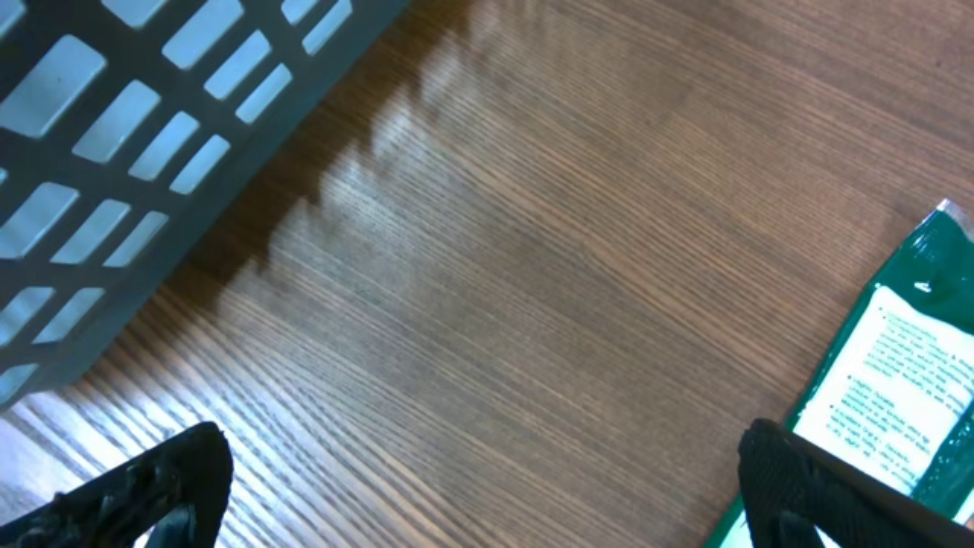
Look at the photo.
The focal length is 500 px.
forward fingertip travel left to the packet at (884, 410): 9 cm.
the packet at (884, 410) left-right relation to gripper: Right.
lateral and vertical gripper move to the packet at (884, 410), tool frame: Right 16 cm, down 7 cm.
